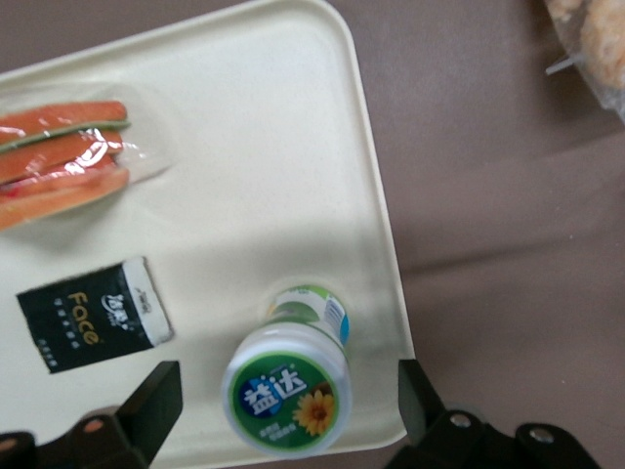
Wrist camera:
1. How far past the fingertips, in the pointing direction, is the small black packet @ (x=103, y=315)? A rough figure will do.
60 mm
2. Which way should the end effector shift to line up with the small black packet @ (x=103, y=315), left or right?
Left
